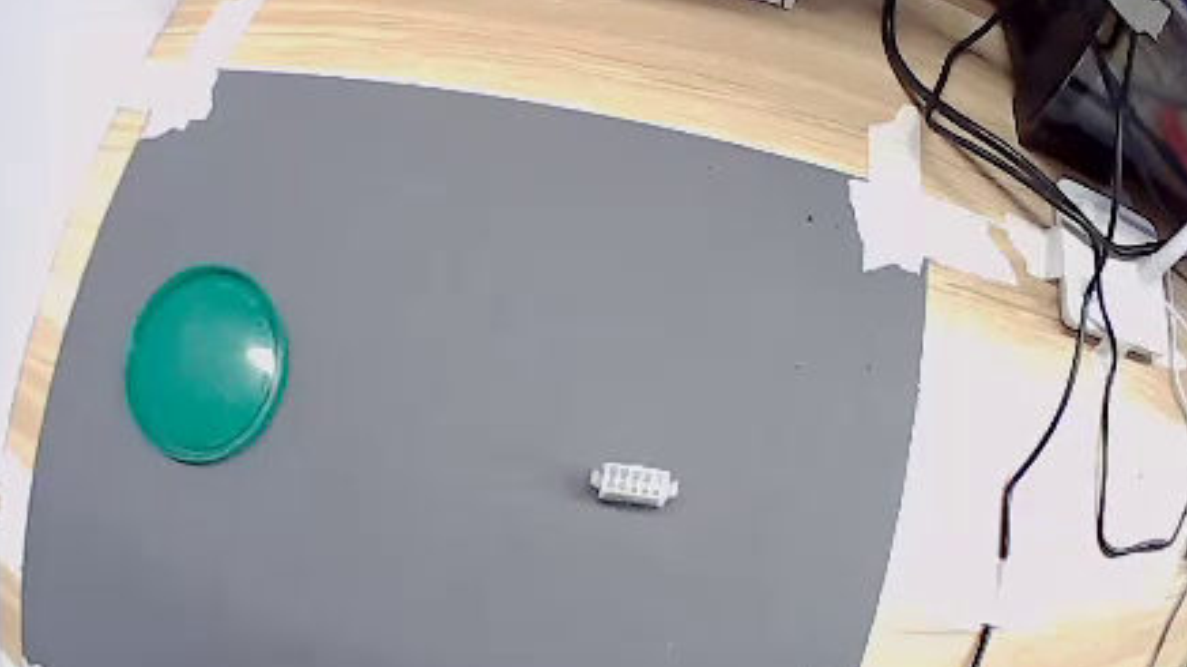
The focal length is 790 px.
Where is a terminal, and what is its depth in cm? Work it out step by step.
Position in the image: (632, 480)
Edges: (588, 479), (675, 490)
Apparent span = sqrt((675 - 588)^2 + (490 - 479)^2) = 88 px
Actual span: about 3.1 cm
Distance = focal length * actual span / apparent span = 790 * 3.1 / 88 = 27.8 cm
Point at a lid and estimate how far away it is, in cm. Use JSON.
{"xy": [208, 360], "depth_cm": 30.5}
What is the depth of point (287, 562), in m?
0.279
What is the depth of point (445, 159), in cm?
33.0
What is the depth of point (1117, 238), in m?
0.281
